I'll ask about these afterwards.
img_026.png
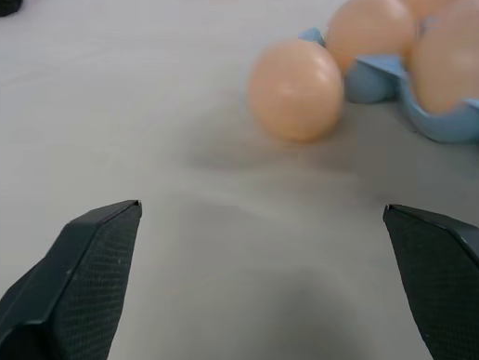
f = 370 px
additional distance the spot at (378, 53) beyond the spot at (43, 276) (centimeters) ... 9.7
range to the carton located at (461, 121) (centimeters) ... 13.6
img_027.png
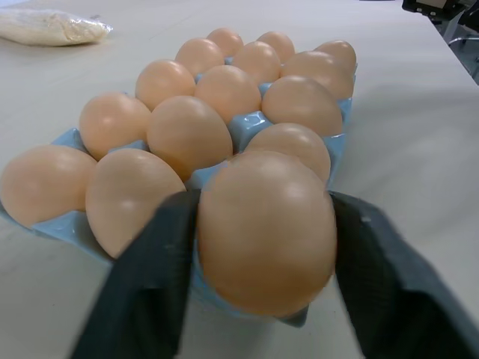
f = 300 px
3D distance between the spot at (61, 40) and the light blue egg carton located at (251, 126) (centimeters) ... 37.0
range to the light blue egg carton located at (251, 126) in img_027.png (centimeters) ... 14.8
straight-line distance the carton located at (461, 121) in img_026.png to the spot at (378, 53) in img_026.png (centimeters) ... 4.6
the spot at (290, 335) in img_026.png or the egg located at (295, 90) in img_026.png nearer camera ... spot at (290, 335) in img_026.png
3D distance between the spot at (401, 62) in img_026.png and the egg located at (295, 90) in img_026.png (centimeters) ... 5.3
